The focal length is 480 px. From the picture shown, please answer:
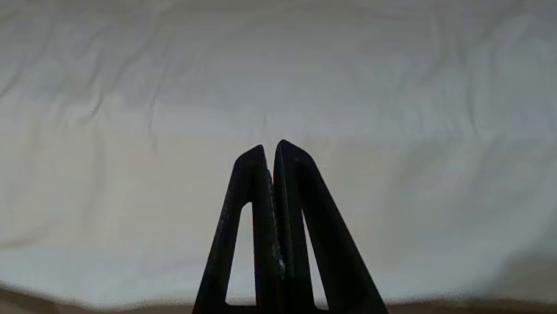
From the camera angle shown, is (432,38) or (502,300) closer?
(432,38)

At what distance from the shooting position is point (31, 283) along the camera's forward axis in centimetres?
56.2

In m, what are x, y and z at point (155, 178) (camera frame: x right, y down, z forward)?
(-0.129, 0.023, 0.486)

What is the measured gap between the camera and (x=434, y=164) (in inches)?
18.23

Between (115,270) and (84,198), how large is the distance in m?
0.110

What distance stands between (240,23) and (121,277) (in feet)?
1.091

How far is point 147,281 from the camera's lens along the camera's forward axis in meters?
0.568

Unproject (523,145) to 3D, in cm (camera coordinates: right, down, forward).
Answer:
(21.8, -0.9, 45.3)

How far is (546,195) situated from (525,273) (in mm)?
103

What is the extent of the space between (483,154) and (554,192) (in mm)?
80

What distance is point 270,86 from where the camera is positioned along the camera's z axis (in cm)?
46.0

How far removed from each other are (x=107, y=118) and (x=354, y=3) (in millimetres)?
306

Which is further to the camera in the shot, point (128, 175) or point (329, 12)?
point (329, 12)

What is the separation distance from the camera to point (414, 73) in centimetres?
47.0

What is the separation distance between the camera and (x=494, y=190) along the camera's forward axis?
47.4 cm

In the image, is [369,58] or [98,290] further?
[98,290]

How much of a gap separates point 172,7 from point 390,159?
0.977ft

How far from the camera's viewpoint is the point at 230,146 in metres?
0.459

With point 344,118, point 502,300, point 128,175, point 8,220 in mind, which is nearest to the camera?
point 344,118

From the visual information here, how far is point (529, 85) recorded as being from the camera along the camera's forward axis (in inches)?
18.37

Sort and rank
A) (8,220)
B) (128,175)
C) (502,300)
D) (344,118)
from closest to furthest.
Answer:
1. (344,118)
2. (128,175)
3. (8,220)
4. (502,300)

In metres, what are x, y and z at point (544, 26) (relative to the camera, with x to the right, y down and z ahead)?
(0.263, -0.129, 0.511)

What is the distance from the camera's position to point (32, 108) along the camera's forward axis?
45.5 cm
